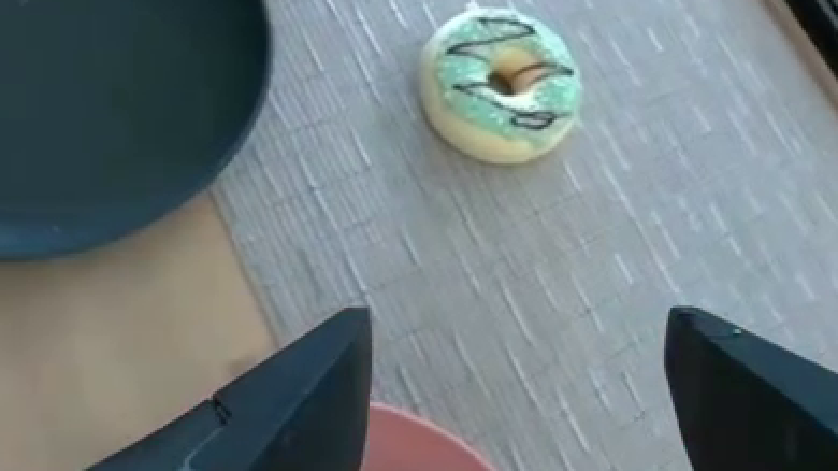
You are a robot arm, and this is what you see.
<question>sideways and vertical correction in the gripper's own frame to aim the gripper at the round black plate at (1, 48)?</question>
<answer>Left: 8.5 inches and up: 0.9 inches.</answer>
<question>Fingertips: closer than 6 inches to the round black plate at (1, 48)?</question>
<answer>No.</answer>
